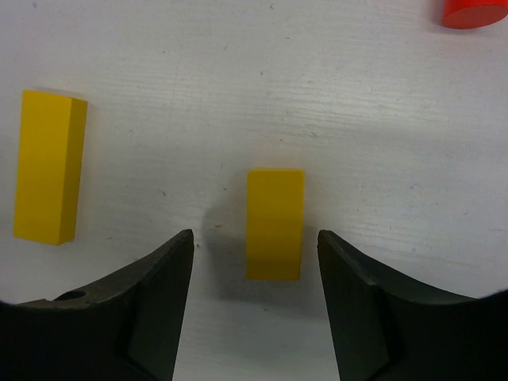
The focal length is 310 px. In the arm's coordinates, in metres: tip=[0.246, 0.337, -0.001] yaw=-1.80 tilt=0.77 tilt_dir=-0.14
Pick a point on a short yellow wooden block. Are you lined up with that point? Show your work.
Short yellow wooden block: at (274, 222)
Where the gripper would land if lowered straight down: (257, 233)
Offset right in the image ≈ 0.009 m
Offset up in the image ≈ 0.007 m
Image right, in the arm's axes = (cos(yaw), sin(yaw)) = (cos(-1.80), sin(-1.80)) = (-0.227, -0.974)
Image up, in the arm's axes = (-sin(yaw), cos(yaw)) = (0.974, -0.227)
Move = offset right × image right + offset up × image up = 0.009 × (-0.227, -0.974) + 0.007 × (0.974, -0.227) = (0.005, -0.010) m
Target = tip + move = (0.246, 0.337) + (0.005, -0.010) = (0.251, 0.327) m
Length of the move = √(0.005² + (-0.010)²) = 0.011 m
Lined up (within 0.02 m)? 0.011 < 0.02, so yes
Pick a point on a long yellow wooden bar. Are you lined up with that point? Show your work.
Long yellow wooden bar: at (49, 175)
Where the gripper would land if lowered straight down: (257, 233)
Offset right in the image ≈ -0.101 m
Offset up in the image ≈ 0.028 m
Image right, in the arm's axes = (cos(yaw), sin(yaw)) = (cos(-1.80), sin(-1.80)) = (-0.227, -0.974)
Image up, in the arm's axes = (-sin(yaw), cos(yaw)) = (0.974, -0.227)
Move = offset right × image right + offset up × image up = -0.101 × (-0.227, -0.974) + 0.028 × (0.974, -0.227) = (0.050, 0.092) m
Target = tip + move = (0.246, 0.337) + (0.050, 0.092) = (0.296, 0.429) m
Length of the move = √(0.050² + 0.092²) = 0.105 m
Lined up (within 0.02 m)? 0.105 ≥ 0.02, so no
